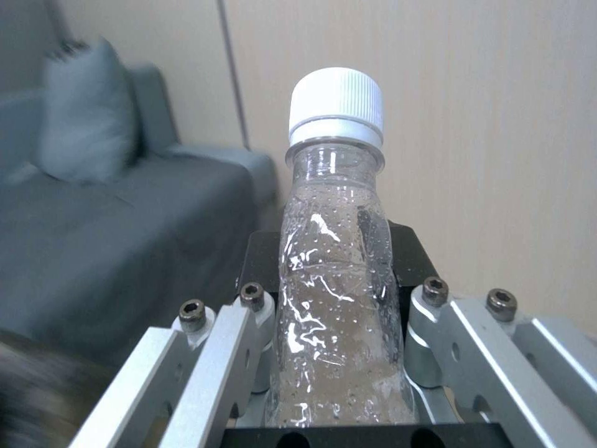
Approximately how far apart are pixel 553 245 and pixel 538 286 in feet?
0.343

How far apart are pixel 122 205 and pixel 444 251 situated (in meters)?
0.936

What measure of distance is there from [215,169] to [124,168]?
0.415m

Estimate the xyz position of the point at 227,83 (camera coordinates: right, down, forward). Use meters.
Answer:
(-0.241, -0.354, 1.013)

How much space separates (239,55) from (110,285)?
0.600 metres

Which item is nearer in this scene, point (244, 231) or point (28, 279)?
point (28, 279)

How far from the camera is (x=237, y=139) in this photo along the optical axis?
113.1cm

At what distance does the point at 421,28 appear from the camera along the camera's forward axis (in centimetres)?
59.0

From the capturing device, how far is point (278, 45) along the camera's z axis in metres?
0.817

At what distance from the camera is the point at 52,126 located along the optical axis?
1270mm

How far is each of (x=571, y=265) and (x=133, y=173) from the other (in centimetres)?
130.6

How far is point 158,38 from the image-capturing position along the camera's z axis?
111.4 cm

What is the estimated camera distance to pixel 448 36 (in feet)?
1.872

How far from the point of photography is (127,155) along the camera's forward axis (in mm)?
1152

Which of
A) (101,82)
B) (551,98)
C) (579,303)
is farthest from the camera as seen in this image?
(101,82)

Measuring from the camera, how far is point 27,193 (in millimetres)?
1117

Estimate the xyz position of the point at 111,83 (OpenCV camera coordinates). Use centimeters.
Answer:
(-70.7, -39.5, 112.3)

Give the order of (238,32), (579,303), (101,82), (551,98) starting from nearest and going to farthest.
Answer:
(551,98) → (579,303) → (238,32) → (101,82)

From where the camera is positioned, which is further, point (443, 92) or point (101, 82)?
point (101, 82)

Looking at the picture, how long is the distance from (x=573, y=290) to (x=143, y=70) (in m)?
1.466

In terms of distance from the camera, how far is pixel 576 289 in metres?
0.670

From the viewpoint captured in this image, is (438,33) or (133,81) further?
(133,81)

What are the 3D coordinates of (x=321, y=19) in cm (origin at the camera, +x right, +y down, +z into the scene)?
(5.1, -35.7, 70.4)
